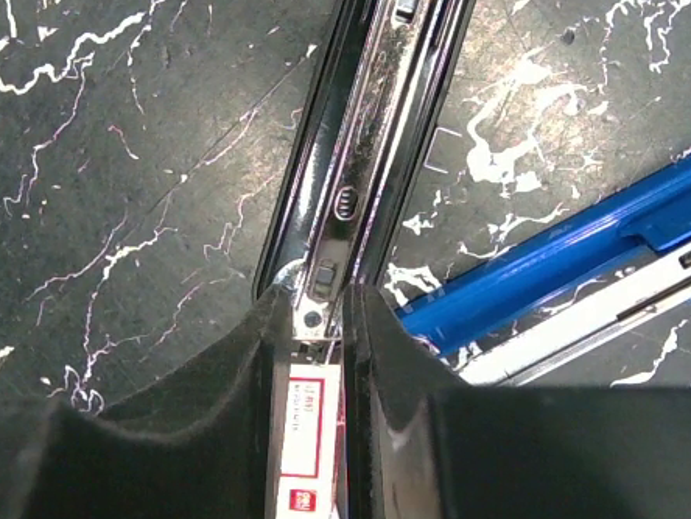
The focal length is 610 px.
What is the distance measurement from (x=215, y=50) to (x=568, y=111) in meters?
0.110

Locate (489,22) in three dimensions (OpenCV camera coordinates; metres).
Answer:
(0.043, -0.070, 0.176)

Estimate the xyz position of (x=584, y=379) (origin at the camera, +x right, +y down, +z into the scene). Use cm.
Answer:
(8.5, 4.2, 21.7)

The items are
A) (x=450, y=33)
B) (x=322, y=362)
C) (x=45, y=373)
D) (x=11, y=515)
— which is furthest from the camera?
(x=45, y=373)

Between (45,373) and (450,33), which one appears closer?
(450,33)

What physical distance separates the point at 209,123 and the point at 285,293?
84 millimetres

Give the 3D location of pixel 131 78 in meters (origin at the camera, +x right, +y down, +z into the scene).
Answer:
(-0.068, -0.057, 0.191)

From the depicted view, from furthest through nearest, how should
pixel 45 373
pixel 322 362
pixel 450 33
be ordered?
pixel 45 373, pixel 322 362, pixel 450 33

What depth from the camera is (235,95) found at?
191 mm

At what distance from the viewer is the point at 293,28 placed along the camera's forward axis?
0.595 ft

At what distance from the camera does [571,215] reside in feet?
0.644

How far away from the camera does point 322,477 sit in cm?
22.5

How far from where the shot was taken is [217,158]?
0.651 feet

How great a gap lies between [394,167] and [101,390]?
14.6cm

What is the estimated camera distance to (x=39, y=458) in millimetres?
32

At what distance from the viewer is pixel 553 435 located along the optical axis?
0.107 feet

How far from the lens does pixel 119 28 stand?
0.186 meters

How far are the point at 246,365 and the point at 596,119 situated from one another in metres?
0.142

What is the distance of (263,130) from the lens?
194 millimetres

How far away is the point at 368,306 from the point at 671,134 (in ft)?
0.401

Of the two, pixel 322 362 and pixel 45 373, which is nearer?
pixel 322 362

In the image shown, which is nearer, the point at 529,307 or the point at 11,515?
the point at 11,515

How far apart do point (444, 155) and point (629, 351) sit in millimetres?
96
